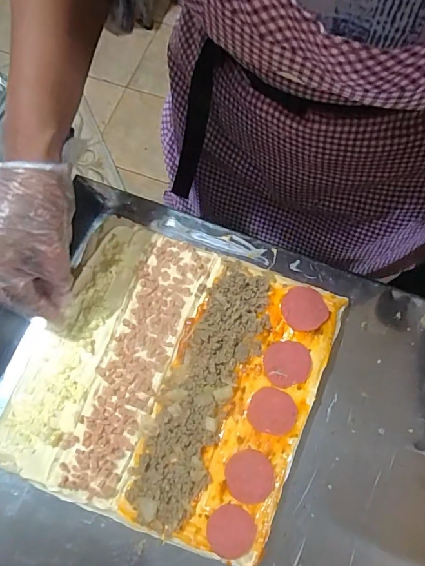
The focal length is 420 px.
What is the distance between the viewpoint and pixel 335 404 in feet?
1.230

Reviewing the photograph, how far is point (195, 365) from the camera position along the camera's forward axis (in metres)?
0.369

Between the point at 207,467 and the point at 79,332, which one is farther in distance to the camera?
the point at 79,332

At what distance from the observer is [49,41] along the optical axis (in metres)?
0.326

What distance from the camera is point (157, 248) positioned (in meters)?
0.414

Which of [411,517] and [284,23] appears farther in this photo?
[411,517]

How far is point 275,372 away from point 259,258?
0.119 meters

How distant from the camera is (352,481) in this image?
1.153 ft

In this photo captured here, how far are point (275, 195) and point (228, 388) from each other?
267mm

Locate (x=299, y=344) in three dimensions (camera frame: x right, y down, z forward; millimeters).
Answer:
(79, 57, 371)

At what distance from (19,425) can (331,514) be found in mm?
285

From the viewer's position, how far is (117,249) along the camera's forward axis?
411mm

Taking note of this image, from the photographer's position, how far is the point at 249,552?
0.321m

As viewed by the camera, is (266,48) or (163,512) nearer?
(266,48)

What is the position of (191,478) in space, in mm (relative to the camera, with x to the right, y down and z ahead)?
(-18, 166, 338)

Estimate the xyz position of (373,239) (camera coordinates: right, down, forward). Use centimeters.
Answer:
(20.1, -5.2, 52.2)

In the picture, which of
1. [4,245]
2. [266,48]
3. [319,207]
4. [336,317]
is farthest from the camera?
[319,207]

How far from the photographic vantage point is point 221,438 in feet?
1.151

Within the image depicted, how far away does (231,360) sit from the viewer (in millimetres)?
366

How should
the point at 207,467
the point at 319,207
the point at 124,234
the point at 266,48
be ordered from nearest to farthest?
the point at 266,48, the point at 207,467, the point at 124,234, the point at 319,207

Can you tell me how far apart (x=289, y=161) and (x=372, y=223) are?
134 millimetres

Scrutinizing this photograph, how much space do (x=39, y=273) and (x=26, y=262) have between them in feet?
0.039

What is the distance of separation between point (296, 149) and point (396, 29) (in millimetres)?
194
